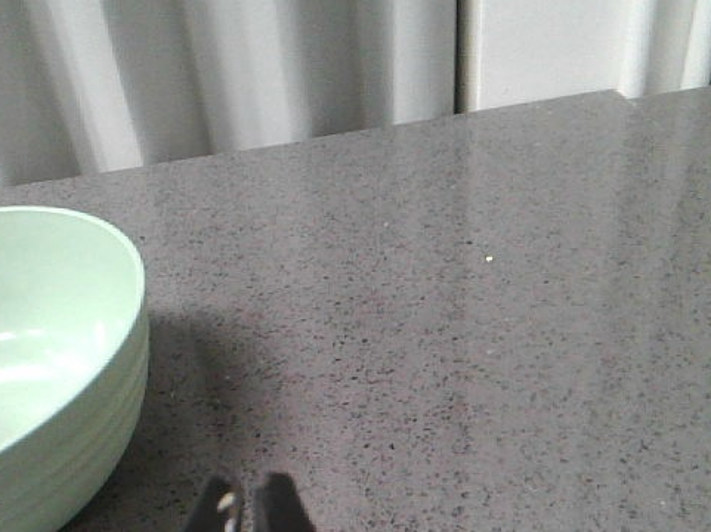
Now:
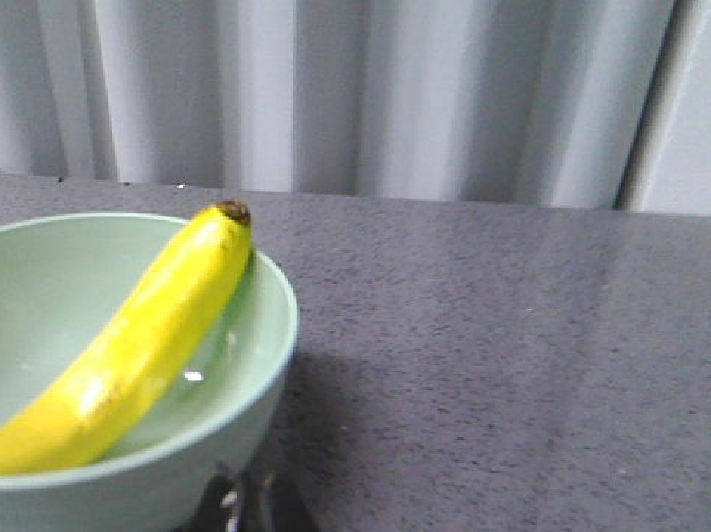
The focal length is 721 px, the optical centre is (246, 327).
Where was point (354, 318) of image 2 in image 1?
[223, 272]
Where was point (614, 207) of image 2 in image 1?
[453, 113]
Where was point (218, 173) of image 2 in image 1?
[72, 163]
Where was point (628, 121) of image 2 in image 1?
[444, 26]
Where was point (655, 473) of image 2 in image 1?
[518, 345]
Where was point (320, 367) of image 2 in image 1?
[196, 325]
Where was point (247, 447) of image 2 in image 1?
[109, 415]
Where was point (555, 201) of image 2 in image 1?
[397, 120]
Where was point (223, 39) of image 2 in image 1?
[36, 25]
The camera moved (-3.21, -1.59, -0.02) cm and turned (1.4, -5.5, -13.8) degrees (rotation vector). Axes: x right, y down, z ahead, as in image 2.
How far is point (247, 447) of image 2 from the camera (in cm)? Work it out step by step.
In image 1: (109, 415)
Lens distortion: small
Corrected for the turn = (109, 415) rotated by (-1.4, 5.5, 13.8) degrees = (160, 405)
Shift in x = 160 − 247 = -87 px
Pixels from centre = 160 − 246 = -86 px
Depth = (focal length × move right − pixels from centre × move ahead) ÷ shift = (721 × (-3.21) − (-86) × (-0.02)) ÷ (-87) = (-2314.41 − 1.72) ÷ (-87) = -2316.13 ÷ (-87) = 26.6 cm
